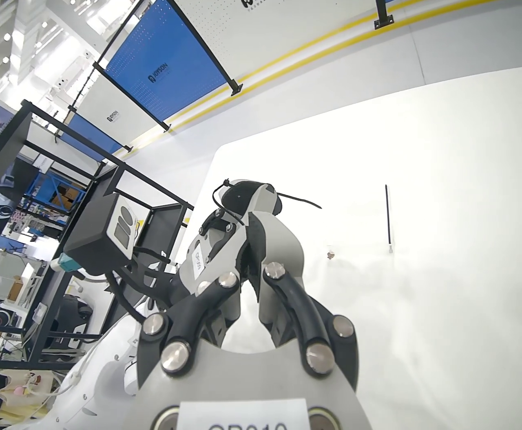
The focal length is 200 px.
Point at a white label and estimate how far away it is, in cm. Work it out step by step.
Pixel: (288, 414)
Opposite edges: (179, 414), (308, 414)
Apparent span = 308 − 179 = 129 px
Actual span ≈ 3.1 cm
Distance = focal length × actual span ÷ apparent span = 200 × 3.1 ÷ 129 = 4.8 cm
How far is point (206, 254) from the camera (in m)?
0.186
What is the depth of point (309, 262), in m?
0.348
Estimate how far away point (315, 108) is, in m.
1.583
